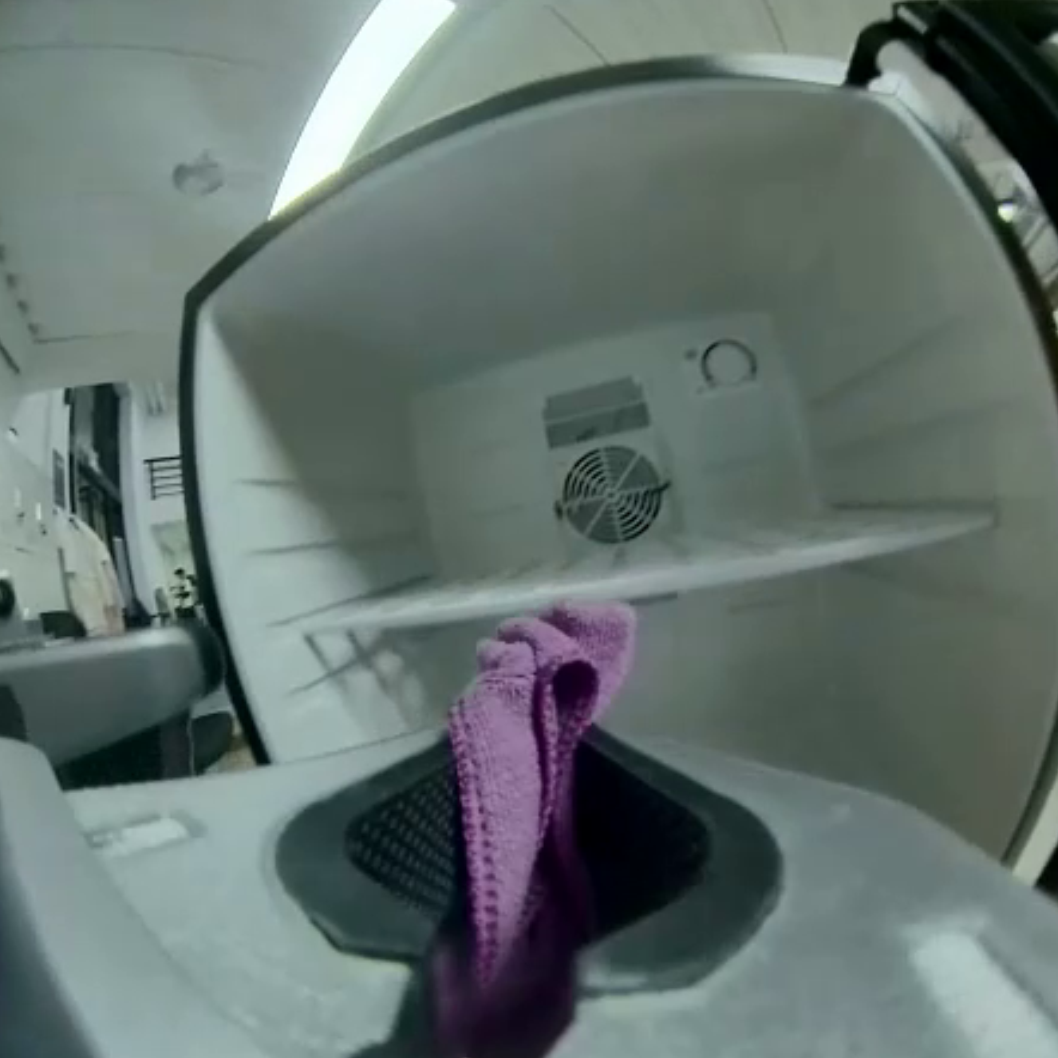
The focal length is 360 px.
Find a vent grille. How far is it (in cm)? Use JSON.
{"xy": [611, 491], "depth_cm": 29.3}
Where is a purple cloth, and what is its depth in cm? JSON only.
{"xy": [551, 671], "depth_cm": 8.9}
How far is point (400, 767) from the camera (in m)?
0.067
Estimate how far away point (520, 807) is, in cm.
7.8
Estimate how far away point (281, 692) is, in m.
0.165
